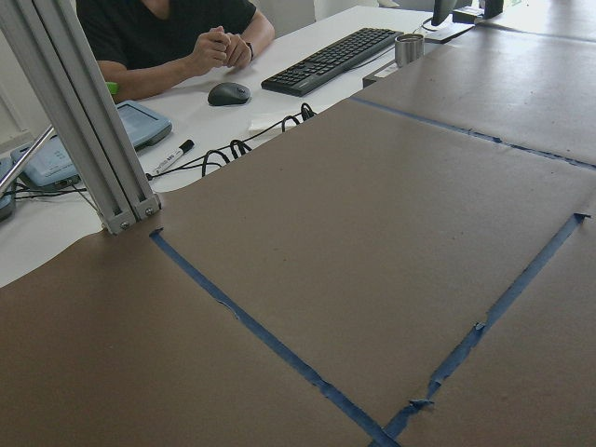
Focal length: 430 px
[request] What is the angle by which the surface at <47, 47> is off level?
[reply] 86 degrees
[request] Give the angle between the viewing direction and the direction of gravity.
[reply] 52 degrees
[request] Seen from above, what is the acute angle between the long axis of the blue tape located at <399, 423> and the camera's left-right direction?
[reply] 42 degrees
